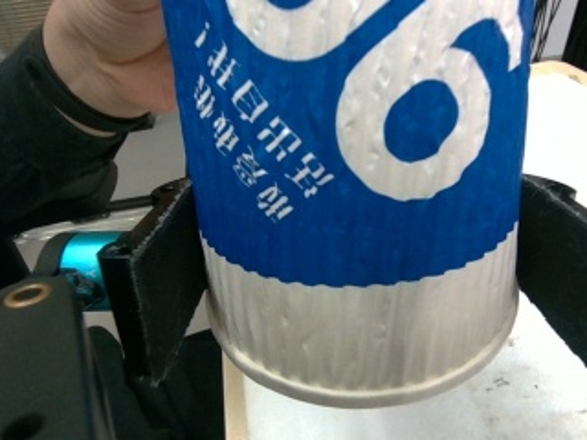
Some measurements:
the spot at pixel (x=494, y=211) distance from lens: 73 millimetres.
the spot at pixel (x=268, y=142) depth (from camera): 67 millimetres.
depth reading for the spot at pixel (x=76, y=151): 252 millimetres.
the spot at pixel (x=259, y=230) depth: 74 millimetres.
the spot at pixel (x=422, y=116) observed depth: 63 millimetres.
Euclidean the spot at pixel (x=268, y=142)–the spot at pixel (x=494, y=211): 44 millimetres.
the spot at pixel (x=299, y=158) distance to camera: 66 millimetres.
